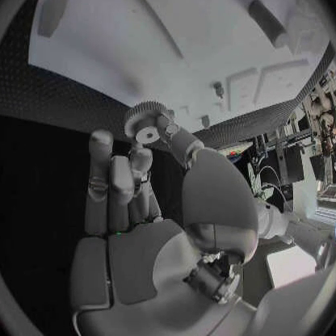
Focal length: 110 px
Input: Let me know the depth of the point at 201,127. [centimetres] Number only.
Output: 31.9
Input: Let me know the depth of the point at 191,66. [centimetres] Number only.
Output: 10.8
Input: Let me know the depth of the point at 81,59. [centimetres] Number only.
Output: 6.9
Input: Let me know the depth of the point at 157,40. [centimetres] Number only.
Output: 7.7
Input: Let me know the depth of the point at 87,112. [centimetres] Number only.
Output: 15.5
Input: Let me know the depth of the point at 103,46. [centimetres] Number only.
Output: 6.7
